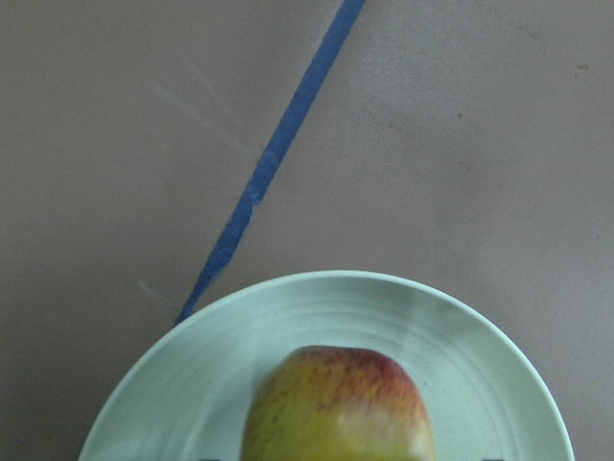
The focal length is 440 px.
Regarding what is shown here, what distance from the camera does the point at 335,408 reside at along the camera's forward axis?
0.566 feet

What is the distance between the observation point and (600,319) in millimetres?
241

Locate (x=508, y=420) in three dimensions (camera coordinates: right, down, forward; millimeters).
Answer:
(97, 92, 214)

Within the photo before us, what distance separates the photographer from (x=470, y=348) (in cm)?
21.0

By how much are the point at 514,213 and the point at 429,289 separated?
0.246ft

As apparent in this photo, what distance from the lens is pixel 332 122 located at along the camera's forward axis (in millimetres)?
226

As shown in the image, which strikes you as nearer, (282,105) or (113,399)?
(113,399)

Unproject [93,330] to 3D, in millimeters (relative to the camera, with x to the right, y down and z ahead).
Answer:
(-103, 49, 213)

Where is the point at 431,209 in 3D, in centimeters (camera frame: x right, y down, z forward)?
(6.4, -1.0, 23.1)

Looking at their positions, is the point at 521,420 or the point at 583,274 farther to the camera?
the point at 583,274

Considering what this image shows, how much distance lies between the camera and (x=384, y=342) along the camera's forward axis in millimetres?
215

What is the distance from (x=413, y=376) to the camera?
0.219 metres

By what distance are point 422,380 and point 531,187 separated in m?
0.117

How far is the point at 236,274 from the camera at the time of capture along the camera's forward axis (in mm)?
220

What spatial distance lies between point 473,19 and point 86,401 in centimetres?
27.5

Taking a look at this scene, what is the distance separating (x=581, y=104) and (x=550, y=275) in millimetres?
95

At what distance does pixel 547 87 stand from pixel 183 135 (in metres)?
0.193

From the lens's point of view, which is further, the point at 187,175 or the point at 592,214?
the point at 592,214

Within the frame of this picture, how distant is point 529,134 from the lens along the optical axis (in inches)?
9.34

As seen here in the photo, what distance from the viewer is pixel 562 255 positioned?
239 mm

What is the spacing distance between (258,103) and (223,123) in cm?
2.0

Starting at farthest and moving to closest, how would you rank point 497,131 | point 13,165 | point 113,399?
point 497,131 → point 13,165 → point 113,399

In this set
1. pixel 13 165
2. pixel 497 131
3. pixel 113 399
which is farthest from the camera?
pixel 497 131
